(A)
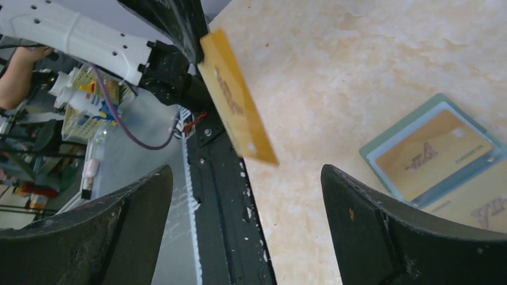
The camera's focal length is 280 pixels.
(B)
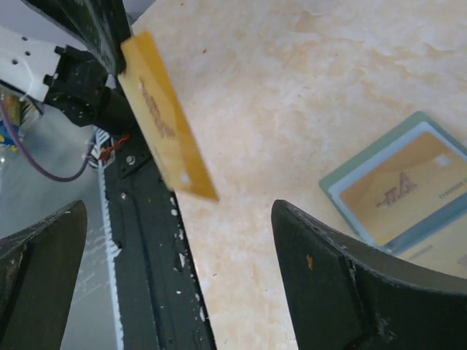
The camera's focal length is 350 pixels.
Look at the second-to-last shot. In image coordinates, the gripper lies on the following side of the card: left.
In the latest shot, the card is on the right.
